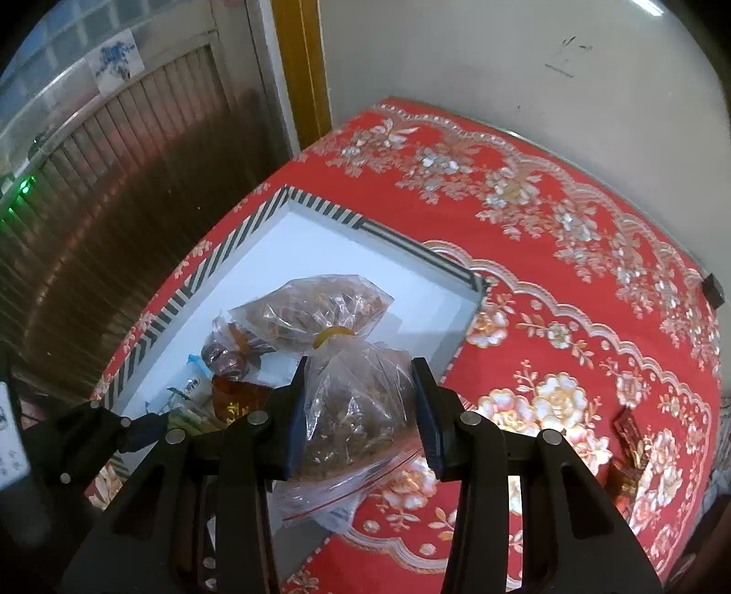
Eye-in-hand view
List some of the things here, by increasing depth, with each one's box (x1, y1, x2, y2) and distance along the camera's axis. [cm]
brown snack wrapper: [212, 376, 273, 425]; 17.0 cm
purple wrapped candy: [201, 341, 249, 382]; 19.0 cm

